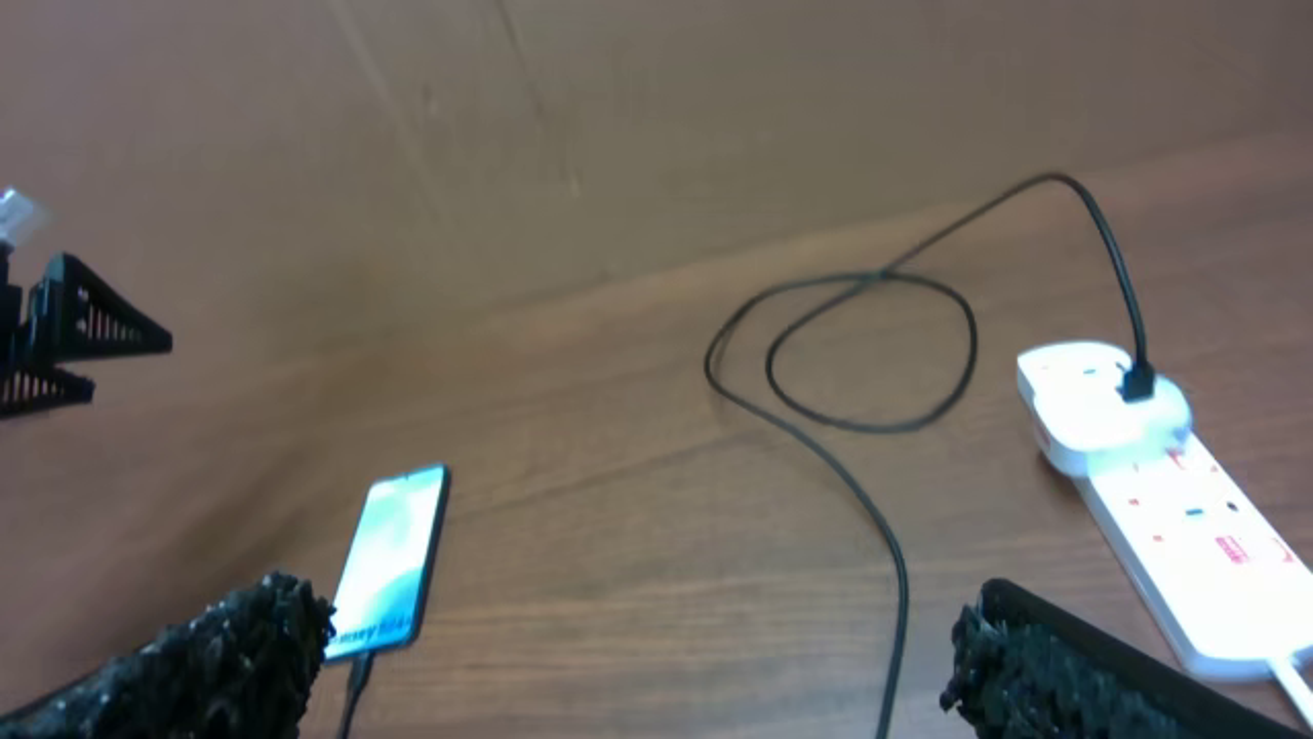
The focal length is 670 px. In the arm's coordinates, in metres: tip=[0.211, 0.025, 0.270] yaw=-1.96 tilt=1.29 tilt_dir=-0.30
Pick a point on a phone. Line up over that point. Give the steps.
Phone: pixel (380, 596)
Spot straight below the gripper: below the image
Offset right in the image ≈ -0.286 m
Offset up in the image ≈ 0.196 m
Image right, in the arm's axes = (cos(yaw), sin(yaw)) = (cos(-1.96), sin(-1.96)) = (-0.379, -0.925)
Image up, in the arm's axes = (-sin(yaw), cos(yaw)) = (0.925, -0.379)
Move = offset right * image right + offset up * image up = -0.286 * (-0.379, -0.925) + 0.196 * (0.925, -0.379) = (0.290, 0.190) m
Target = tip + move = (0.211, 0.025) + (0.290, 0.190) = (0.501, 0.215) m
Distance to move = sqrt(0.290^2 + 0.190^2) = 0.347 m
Lined up before moving (within 0.02 m)? 0.347 >= 0.02, so no
